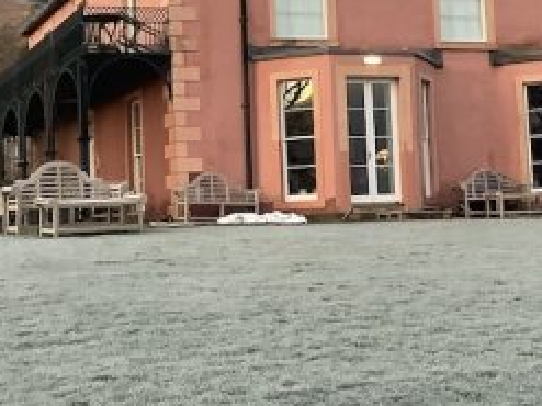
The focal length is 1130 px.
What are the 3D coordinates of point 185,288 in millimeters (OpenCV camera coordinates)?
(-615, 613, 8253)

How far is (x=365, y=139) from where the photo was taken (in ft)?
60.0

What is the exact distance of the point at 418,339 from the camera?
21.0ft

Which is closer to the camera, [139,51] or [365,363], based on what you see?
[365,363]

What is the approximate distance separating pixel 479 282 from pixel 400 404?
11.9ft

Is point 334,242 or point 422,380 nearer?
point 422,380

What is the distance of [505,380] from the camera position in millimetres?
5553

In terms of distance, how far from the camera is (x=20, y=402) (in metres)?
5.13

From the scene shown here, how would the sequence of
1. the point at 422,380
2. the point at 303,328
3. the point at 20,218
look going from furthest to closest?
1. the point at 20,218
2. the point at 303,328
3. the point at 422,380

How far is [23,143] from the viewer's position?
70.4 feet

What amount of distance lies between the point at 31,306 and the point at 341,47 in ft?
41.0

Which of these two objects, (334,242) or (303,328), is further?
(334,242)

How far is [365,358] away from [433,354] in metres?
0.39

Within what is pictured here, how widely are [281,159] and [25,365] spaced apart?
1283 centimetres

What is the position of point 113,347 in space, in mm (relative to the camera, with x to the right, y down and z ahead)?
(-845, 772, 6167)

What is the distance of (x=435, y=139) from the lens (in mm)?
19566

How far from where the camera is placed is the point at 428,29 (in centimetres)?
1994

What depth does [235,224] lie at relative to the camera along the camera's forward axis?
1637 centimetres

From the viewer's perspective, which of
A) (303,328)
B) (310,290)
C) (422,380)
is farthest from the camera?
(310,290)

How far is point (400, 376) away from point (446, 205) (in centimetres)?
1398

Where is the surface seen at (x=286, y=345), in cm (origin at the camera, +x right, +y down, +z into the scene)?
(9, 77, 623)

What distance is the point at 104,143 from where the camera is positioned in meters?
23.8

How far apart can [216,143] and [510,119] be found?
17.9 ft
